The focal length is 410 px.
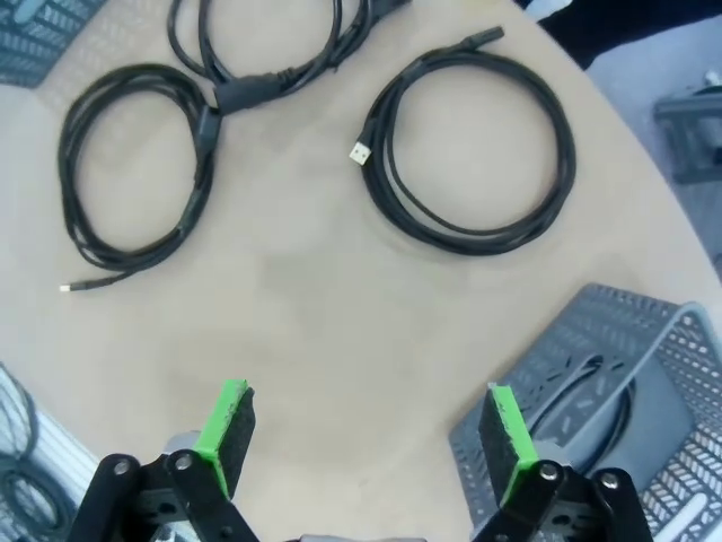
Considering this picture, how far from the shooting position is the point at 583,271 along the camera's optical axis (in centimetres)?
32.1

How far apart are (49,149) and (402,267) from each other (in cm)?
33.6

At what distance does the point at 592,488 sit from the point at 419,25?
321 mm

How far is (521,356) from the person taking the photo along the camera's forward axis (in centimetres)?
33.3

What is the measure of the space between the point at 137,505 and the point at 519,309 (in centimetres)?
31.1

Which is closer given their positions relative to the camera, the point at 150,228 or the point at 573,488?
the point at 573,488

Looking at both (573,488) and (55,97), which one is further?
(55,97)

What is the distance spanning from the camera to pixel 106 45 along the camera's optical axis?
0.27 metres

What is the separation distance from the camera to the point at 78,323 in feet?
1.04

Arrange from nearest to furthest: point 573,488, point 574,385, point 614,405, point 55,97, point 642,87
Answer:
point 573,488, point 574,385, point 55,97, point 614,405, point 642,87

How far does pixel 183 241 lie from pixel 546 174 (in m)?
0.29

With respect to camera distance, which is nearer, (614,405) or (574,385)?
(574,385)

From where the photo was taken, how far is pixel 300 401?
0.33 meters

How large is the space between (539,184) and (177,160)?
0.952 feet

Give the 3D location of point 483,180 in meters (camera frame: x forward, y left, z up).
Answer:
(0.303, -0.095, 0.078)

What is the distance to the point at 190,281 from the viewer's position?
31.2 centimetres

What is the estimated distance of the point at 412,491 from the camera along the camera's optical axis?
1.171 ft

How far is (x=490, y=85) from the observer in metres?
0.29

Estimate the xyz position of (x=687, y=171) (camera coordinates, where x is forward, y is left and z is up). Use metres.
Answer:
(1.070, -1.142, 0.383)

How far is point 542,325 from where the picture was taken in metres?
0.33

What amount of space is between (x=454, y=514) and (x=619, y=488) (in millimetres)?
349

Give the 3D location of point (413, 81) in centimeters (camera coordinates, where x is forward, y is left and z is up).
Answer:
(28.0, -3.9, 14.8)

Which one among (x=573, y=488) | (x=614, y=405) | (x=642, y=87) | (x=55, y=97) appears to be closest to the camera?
(x=573, y=488)
